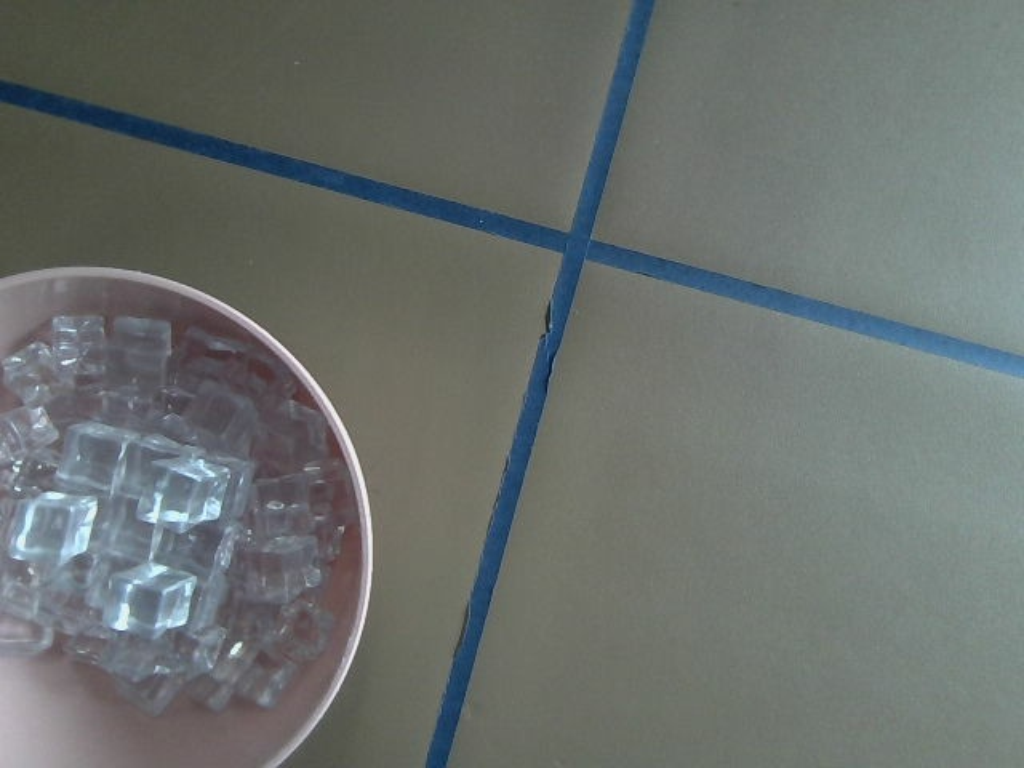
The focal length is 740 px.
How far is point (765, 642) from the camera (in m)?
0.356
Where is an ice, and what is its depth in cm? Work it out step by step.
Location: (151, 596)
Edge pixels: (109, 590), (187, 608)
Size in pixels = √((187 - 109)² + (608 - 590)²) = 80 px
Real size ≈ 3.2 cm
Distance = focal length · real size / size in pixels = 740 · 3.2 / 80 = 29.6 cm
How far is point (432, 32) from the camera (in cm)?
35.4
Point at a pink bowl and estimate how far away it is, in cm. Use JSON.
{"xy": [61, 711], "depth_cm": 30.9}
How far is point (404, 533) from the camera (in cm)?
35.4
